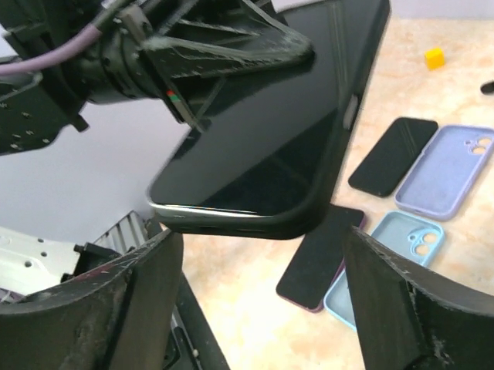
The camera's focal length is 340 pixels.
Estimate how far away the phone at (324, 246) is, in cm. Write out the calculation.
Physical size: about 14.6 cm
Endpoints: (295, 304), (345, 207)
Apparent size = sqrt((345 - 295)^2 + (304 - 207)^2) = 109 px
Depth = focal length * physical size / apparent size = 340 * 14.6 / 109 = 45.5 cm
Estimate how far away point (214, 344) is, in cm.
43.2
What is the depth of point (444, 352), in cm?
6.5
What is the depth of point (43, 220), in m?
0.664
